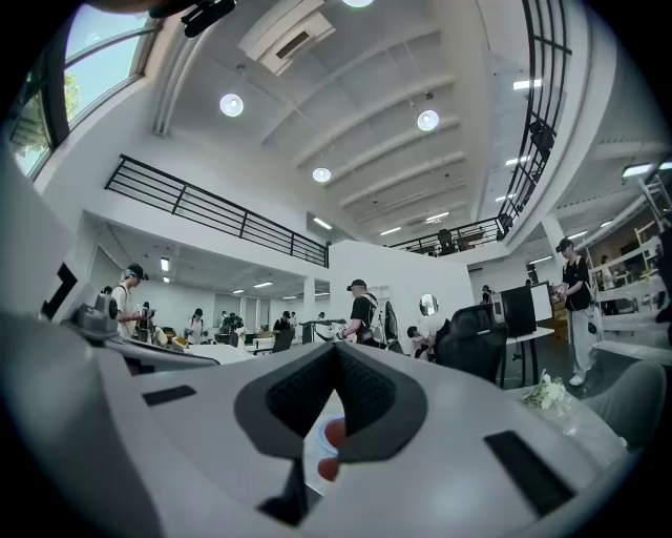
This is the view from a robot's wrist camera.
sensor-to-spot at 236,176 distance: 3.3 m
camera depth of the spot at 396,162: 4.8 m
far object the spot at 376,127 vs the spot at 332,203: The spot at 332,203
